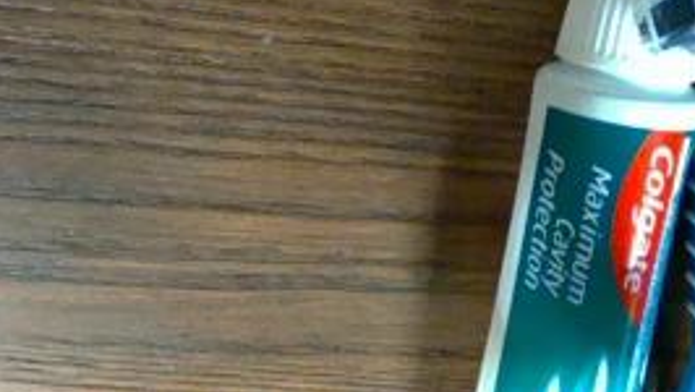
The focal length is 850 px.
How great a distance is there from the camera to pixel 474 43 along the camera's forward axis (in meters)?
0.115

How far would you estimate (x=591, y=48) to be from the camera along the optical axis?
9.6 centimetres

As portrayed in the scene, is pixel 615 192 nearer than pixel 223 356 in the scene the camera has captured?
Yes

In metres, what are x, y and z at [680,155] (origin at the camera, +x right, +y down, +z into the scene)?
(0.040, -0.005, 0.096)

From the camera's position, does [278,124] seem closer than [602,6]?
No

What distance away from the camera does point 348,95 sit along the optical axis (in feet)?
0.385

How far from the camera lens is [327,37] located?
0.115 meters

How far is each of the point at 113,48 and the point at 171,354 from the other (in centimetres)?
4.4

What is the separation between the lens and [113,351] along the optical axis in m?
0.129

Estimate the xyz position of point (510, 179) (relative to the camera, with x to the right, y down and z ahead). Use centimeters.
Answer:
(2.4, -0.2, 12.0)

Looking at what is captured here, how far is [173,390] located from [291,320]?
0.020m

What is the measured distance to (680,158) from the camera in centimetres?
9.7

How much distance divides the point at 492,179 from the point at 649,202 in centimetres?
2.8

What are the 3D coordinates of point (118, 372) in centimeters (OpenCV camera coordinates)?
(-3.2, 2.5, 13.0)

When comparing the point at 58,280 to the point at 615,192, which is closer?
the point at 615,192

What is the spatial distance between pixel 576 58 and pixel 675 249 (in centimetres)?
3.3

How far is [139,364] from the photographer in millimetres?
130

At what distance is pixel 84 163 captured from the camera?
122 millimetres

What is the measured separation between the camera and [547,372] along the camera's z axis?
0.107 m

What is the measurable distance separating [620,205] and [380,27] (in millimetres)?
41

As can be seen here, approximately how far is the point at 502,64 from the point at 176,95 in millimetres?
44
